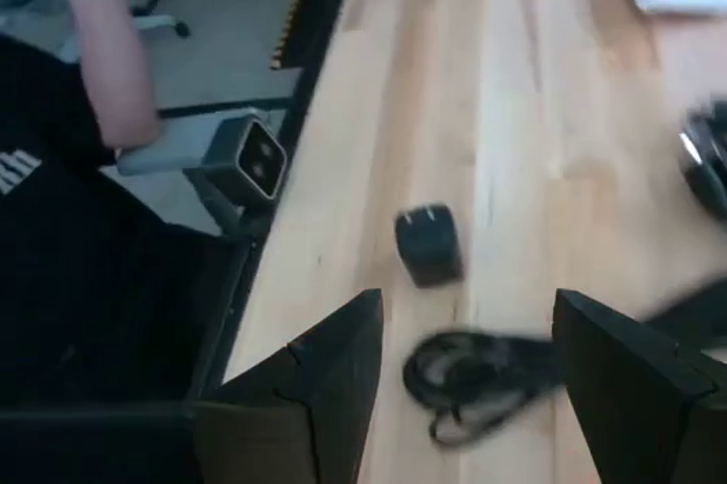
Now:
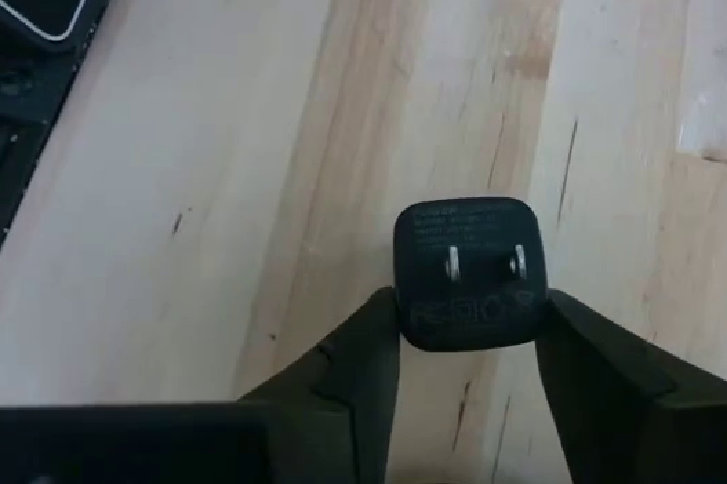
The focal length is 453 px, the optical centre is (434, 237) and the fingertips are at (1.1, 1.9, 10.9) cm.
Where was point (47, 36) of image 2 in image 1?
[268, 198]
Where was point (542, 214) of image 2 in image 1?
[480, 224]
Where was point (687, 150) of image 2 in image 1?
[554, 178]
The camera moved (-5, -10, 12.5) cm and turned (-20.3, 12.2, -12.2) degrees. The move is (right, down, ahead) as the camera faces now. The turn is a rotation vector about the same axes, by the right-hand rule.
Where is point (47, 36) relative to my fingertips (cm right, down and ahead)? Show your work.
Same point in image 1: (268, 198)
Lens distortion: small
Corrected for the turn = (268, 198) rotated by (20.3, -12.2, 12.2) degrees = (152, -49)
Disparity in x = 152 - 47 = 105 px
Pixels from centre = 152 - 434 = -282 px
Depth = (focal length * move right - pixels from centre * move ahead) / disparity = (453 * (-5) - (-282) * 12.5) / 105 = (-2265 - (-3525)) / 105 = 1260 / 105 = 12.0 cm
Right of the camera ≈ -10.4 cm
Down from the camera ≈ -5.4 cm
Offset = (right, down, depth) - fingertips = (-10.4, -5.4, 12.0) - (1.1, 1.9, 10.9) = (-11.5, -7.3, 1.1) cm
Between the fingers? no
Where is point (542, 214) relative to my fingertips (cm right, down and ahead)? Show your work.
Same point in image 1: (480, 224)
Lens distortion: small
Corrected for the turn = (480, 224) rotated by (20.3, -12.2, 12.2) degrees = (403, 56)
Disparity in y = 56 - 214 = -158 px
Pixels from centre = 56 - 237 = -181 px
Depth = (focal length * move down - pixels from centre * move ahead) / disparity = (453 * (-10) - (-181) * 12.5) / (-158) = (-4530 - (-2262.5)) / (-158) = -2267.5 / (-158) = 14.4 cm
Right of the camera = (x - centre x) * depth / focal length = (542 - 434) * 14.4 / 453 = 3.4 cm
Down from the camera = (y - centre y) * depth / focal length = (214 - 237) * 14.4 / 453 = -0.7 cm
Offset = (right, down, depth) - fingertips = (3.4, -0.7, 14.4) - (1.1, 1.9, 10.9) = (2.3, -2.6, 3.5) cm
Between the fingers? no
